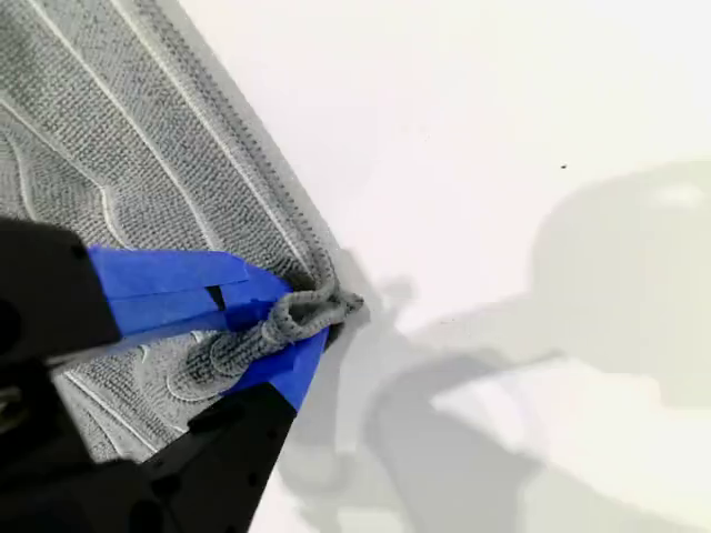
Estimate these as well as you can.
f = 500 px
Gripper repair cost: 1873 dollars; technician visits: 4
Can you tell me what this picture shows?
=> A black gripper with blue-covered fingers is pinching the corner of a grey striped cloth on a white surface with shadows falling across it.
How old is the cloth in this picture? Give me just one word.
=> Unknown
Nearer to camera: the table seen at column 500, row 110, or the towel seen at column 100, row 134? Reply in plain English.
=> Going with the table.
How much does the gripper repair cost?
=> The gripper repair costs 1873 dollars.
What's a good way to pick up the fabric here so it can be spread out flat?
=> Hold it by two neighbouring corners, lift it gently and lower it slowly so it doesn't bunch up.
